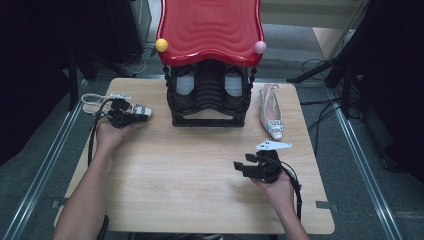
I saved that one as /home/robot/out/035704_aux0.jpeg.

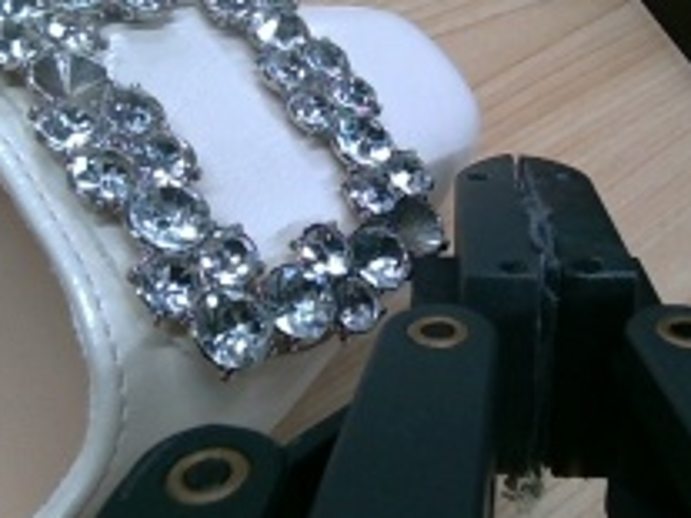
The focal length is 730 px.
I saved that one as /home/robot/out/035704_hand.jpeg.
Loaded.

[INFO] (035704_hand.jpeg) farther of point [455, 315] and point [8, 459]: point [8, 459]
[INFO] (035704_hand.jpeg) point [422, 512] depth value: 2.1 inches
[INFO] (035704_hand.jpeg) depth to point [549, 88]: 6.0 inches
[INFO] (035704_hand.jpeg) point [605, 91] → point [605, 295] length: 3.7 inches
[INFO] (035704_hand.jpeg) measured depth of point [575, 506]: 4.8 inches
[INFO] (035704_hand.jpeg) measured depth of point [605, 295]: 3.0 inches
